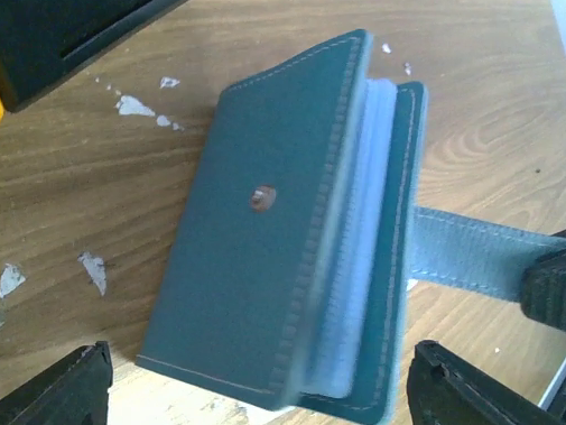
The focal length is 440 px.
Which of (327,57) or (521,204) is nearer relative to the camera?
(327,57)

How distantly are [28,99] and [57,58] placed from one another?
1.2 cm

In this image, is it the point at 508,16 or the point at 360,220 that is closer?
the point at 360,220

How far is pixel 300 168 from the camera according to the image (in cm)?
12.2

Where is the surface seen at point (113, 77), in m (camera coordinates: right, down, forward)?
(-0.059, -0.047, 0.150)

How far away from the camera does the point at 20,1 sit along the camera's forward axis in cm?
8.8

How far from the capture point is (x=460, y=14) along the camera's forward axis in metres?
0.340

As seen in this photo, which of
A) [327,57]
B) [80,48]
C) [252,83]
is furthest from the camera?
[252,83]

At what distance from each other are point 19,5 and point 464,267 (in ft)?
0.412

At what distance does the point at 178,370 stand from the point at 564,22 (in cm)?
57.6

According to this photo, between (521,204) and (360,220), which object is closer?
(360,220)

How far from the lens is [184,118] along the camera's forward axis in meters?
0.167

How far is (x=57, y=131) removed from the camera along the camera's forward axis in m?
0.135

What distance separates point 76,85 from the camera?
5.56 inches

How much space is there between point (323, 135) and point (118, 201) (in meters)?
0.073

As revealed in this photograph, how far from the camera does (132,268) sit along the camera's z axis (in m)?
0.145

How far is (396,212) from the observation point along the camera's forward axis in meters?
0.122

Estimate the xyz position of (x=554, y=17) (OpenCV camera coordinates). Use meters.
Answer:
(0.292, -0.211, 0.490)

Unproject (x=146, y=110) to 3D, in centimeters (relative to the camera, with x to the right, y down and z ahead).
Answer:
(-5.0, -3.7, 15.7)

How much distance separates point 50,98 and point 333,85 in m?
0.089

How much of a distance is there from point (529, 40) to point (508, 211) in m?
0.194

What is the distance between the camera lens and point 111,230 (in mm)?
142

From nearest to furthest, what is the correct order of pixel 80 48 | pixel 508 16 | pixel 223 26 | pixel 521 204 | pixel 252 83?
pixel 80 48 < pixel 252 83 < pixel 223 26 < pixel 521 204 < pixel 508 16
